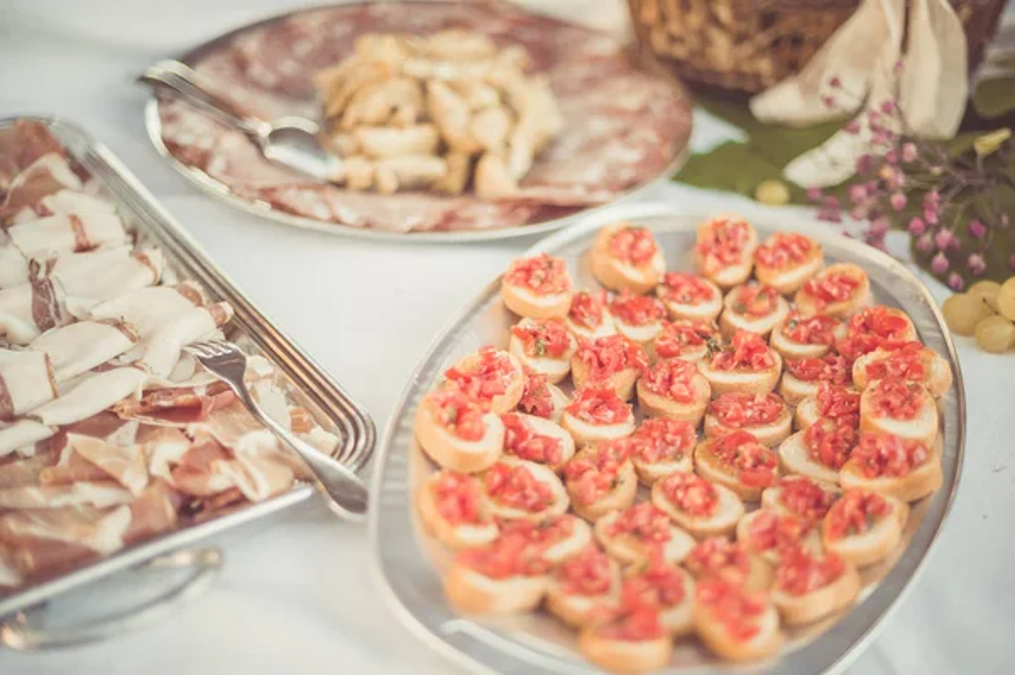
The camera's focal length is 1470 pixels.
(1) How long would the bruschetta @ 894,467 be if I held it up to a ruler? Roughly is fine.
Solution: about 5 cm
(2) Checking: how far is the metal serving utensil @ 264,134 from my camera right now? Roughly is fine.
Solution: about 121 cm
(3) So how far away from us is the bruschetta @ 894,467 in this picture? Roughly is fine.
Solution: about 84 cm
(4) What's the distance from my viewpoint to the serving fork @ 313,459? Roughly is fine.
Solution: about 85 cm
